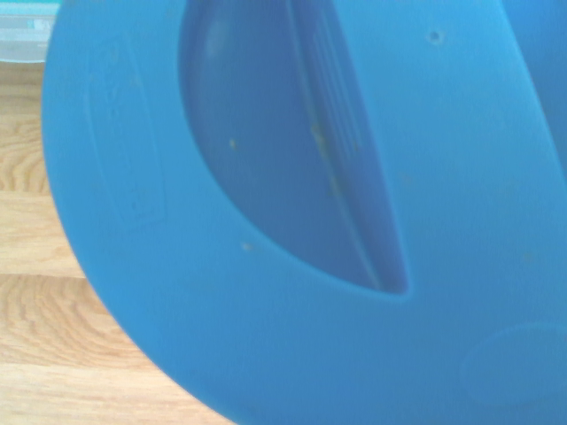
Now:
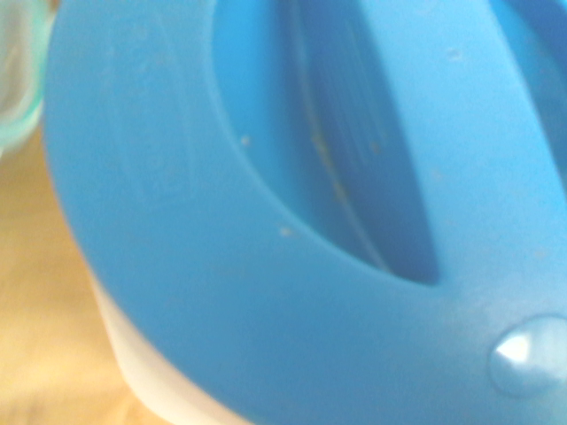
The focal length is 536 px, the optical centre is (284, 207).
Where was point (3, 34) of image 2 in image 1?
out of view
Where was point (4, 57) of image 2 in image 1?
out of view
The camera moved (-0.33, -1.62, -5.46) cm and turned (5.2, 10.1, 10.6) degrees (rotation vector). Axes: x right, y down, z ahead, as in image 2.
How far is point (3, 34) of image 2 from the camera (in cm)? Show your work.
Match in image 1: out of view, so can't triangulate
Estimated depth ≈ 35.6 cm
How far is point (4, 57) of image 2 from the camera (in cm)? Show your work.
Match in image 1: out of view, so can't triangulate
Estimated depth ≈ 35.1 cm
